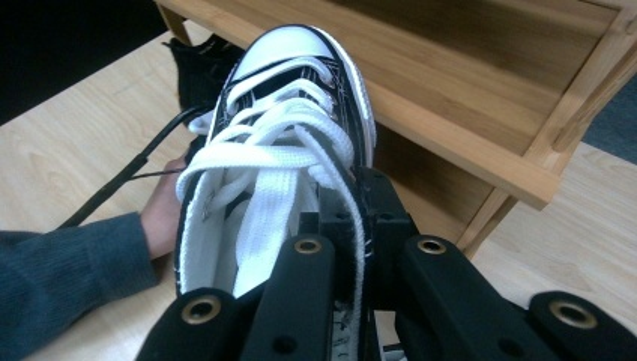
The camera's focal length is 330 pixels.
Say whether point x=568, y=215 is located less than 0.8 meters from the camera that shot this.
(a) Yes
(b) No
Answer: (a)
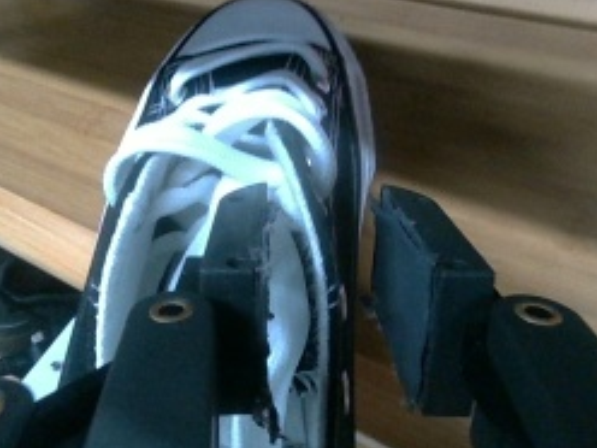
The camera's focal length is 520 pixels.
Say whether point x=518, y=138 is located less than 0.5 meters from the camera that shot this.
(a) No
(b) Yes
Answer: (b)
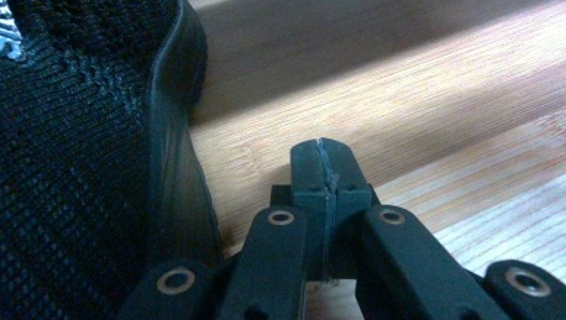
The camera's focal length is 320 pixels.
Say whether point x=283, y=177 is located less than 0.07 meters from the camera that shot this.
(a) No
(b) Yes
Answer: (a)
